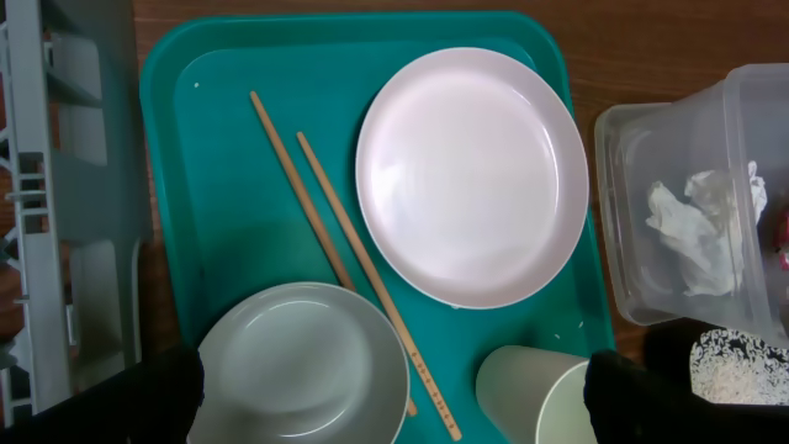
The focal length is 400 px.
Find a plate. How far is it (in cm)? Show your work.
Location: (472, 176)
Opposite edges: (472, 48), (472, 307)
Span in the image = 307 - 48 = 259 px
True span ≈ 18.5 cm
Distance from the camera = focal length · true span / span in the image = 400 · 18.5 / 259 = 28.6 cm
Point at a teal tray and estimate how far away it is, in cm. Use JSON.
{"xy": [316, 62], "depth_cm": 27.3}
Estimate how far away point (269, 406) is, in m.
0.252
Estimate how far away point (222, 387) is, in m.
0.238
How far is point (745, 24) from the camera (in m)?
0.412
